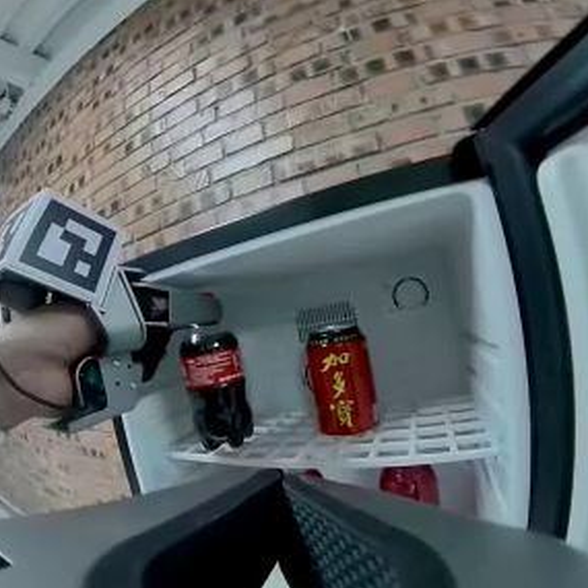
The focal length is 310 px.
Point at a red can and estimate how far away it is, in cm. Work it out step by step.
Position in the image: (343, 380)
Opposite edges: (330, 325), (349, 436)
Size in pixels = √((349 - 330)² + (436 - 325)²) = 113 px
Physical size ≈ 11.4 cm
Distance = focal length · physical size / size in pixels = 310 · 11.4 / 113 = 31.3 cm
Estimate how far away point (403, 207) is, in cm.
19.9
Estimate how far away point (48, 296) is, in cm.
20.1
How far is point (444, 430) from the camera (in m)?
0.276
